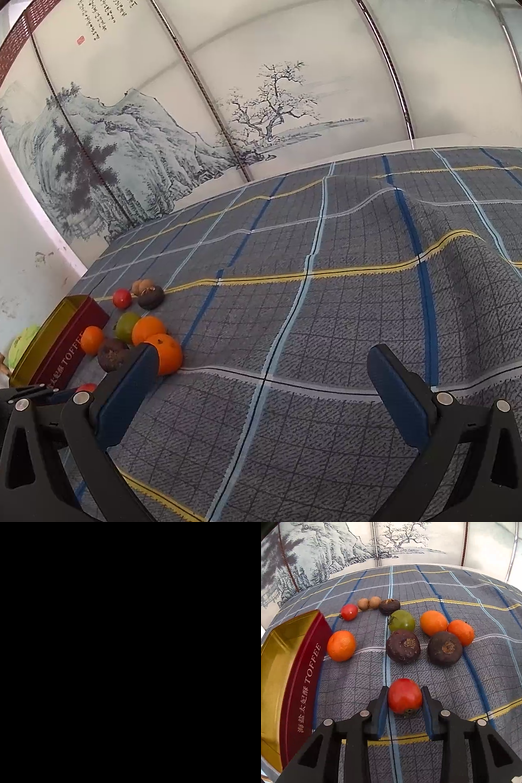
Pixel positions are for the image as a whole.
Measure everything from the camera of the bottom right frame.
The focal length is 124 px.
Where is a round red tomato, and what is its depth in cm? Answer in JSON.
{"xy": [405, 695], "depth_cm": 9.4}
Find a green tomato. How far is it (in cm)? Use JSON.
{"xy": [402, 620], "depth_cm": 15.1}
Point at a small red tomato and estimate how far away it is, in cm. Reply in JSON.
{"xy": [349, 612], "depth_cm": 18.6}
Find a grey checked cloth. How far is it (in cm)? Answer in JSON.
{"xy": [476, 682], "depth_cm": 12.9}
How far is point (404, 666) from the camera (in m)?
0.149
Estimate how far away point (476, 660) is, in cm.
14.7
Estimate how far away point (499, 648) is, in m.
0.154
